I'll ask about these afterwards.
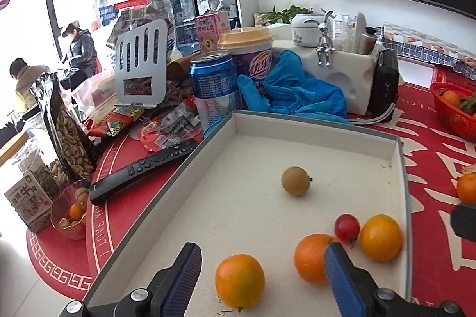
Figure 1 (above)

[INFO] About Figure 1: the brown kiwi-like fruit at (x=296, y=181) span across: 0.028 m
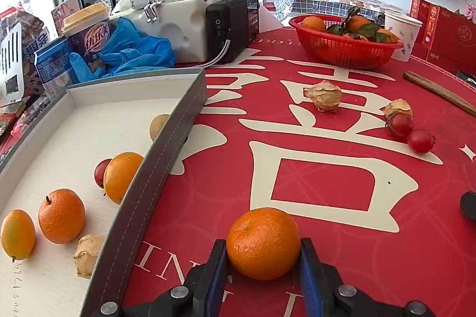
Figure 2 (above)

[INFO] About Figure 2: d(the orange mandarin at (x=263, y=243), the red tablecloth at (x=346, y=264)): 0.054 m
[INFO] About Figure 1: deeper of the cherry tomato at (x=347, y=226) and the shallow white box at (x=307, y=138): the shallow white box
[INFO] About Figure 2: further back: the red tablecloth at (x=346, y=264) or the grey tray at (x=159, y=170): the grey tray
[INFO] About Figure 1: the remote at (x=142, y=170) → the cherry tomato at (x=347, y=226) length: 0.235 m
